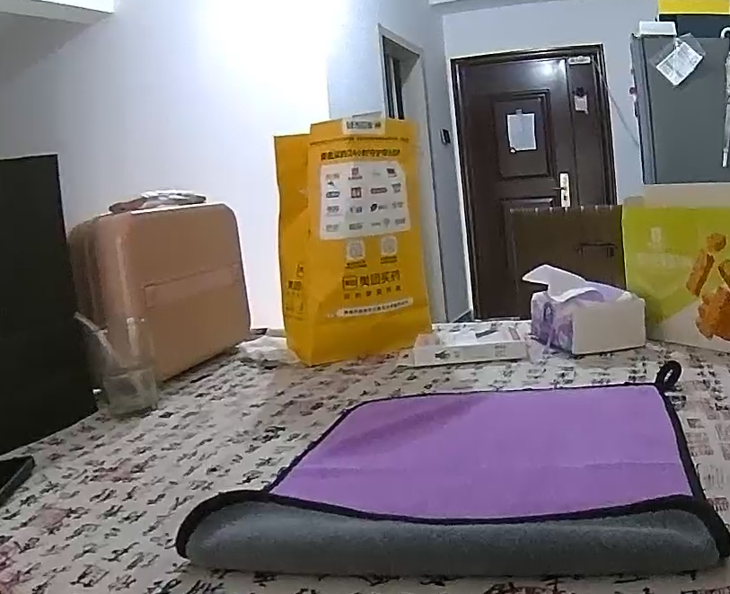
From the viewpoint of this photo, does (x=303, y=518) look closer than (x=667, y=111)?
Yes

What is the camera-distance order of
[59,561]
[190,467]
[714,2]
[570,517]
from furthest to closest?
[714,2], [190,467], [59,561], [570,517]

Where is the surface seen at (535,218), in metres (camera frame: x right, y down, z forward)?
(0.394, -0.192, 1.540)

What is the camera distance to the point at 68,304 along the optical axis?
2.482 feet

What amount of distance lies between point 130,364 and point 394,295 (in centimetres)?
34.8

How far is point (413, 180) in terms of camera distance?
89.2cm

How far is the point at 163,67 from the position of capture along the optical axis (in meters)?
3.514

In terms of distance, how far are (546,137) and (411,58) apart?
4.119 ft

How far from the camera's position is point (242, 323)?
1067 mm

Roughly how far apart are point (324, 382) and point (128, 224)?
327 millimetres

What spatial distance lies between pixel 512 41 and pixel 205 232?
4.623 meters

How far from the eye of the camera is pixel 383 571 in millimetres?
325

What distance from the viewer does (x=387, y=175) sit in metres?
0.852

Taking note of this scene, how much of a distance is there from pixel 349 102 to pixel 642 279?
9.613ft

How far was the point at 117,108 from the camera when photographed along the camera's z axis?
143.86 inches

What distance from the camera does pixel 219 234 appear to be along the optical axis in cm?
103.0

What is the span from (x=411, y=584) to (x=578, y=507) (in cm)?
11.7

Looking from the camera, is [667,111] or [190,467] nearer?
[190,467]

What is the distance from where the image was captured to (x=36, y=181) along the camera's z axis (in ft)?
2.370

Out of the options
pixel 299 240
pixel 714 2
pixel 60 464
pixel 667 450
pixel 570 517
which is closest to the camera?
pixel 570 517

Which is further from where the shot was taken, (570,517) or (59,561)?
(59,561)

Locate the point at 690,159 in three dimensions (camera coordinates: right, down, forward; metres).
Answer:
(1.612, -0.770, 3.085)

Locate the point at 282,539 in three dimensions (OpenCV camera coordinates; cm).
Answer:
(-4.7, 12.9, 34.4)
